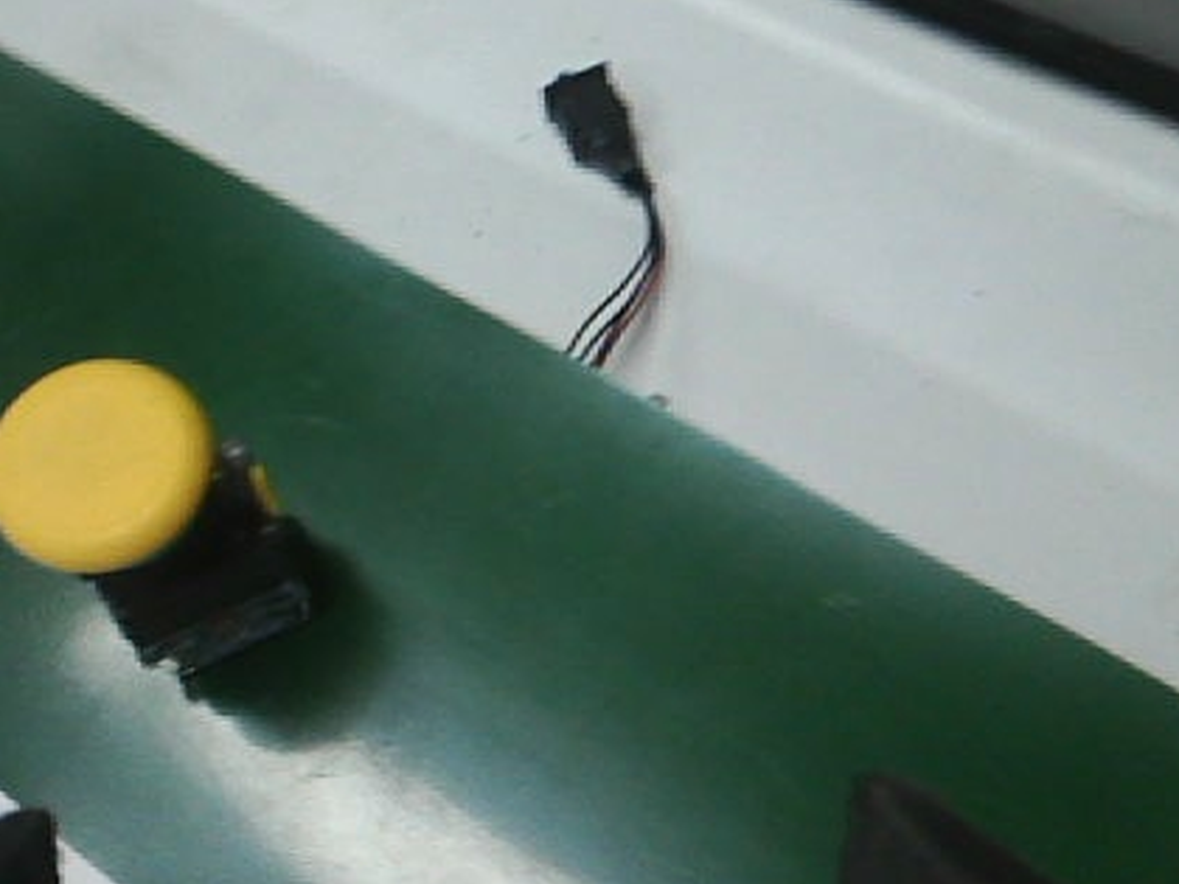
In this picture, how far from the camera is the yellow button in inches? Round it. Reply in plain English.
About 8 in from the camera.
Can the hand, opened 3.1 in, get around the yellow button? Yes or no?
Yes
